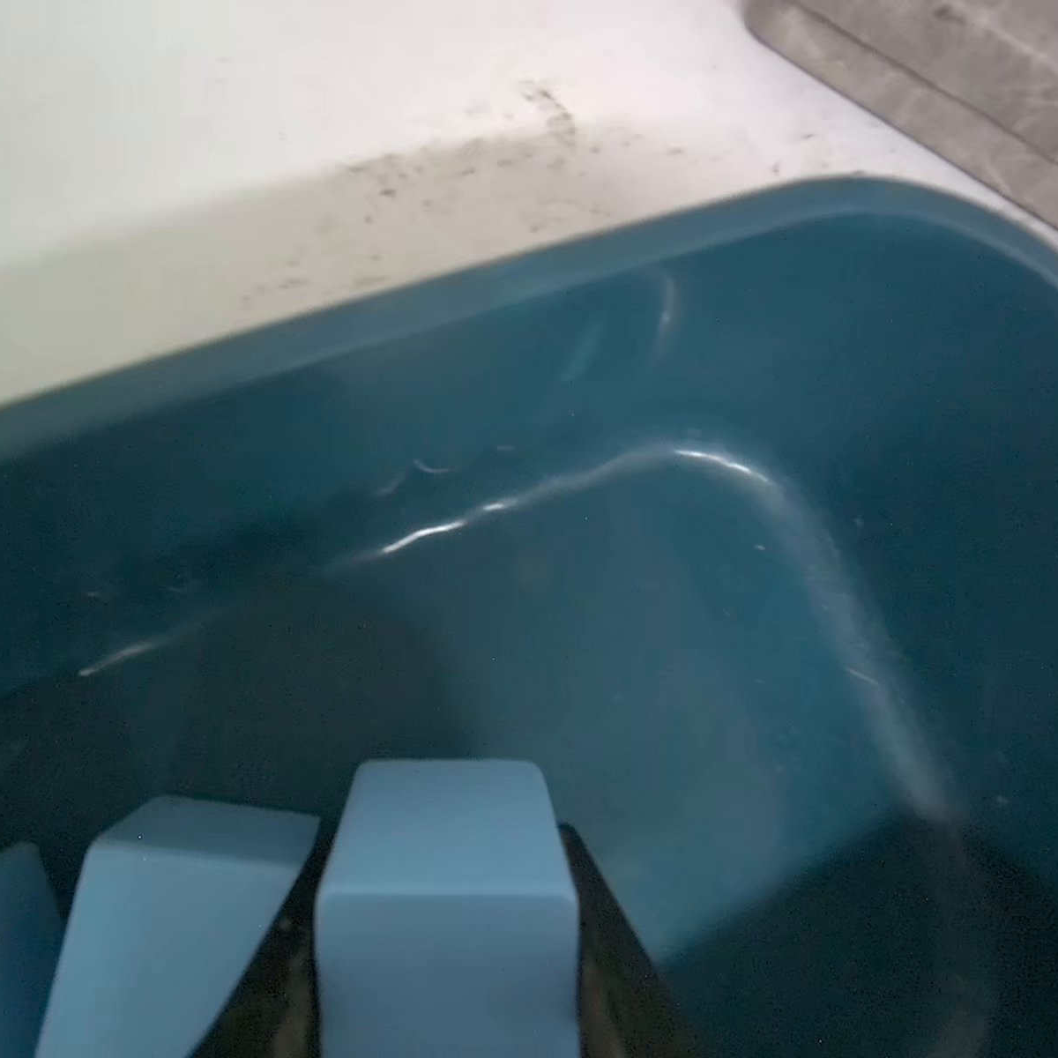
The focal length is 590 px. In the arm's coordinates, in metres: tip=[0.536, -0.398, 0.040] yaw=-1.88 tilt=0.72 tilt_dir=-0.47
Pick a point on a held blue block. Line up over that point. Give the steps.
Held blue block: pixel (445, 904)
Going straight down, the gripper lands at: (452, 856)
Error right in the picture ≈ -0.004 m
Error up in the picture ≈ 0.002 m
Picture right, in the arm's axes = (cos(yaw), sin(yaw)) = (cos(-1.88), sin(-1.88)) = (-0.304, -0.953)
Picture up, in the arm's axes = (-sin(yaw), cos(yaw)) = (0.953, -0.304)
Move = error right * picture right + error up * picture up = -0.004 * (-0.304, -0.953) + 0.002 * (0.953, -0.304) = (0.003, 0.003) m
Goal = tip + move = (0.536, -0.398) + (0.003, 0.003) = (0.539, -0.395) m
Distance to move = sqrt(0.003^2 + 0.003^2) = 0.004 m
Lined up to begin with (within 0.02 m)? 0.004 < 0.02, so yes
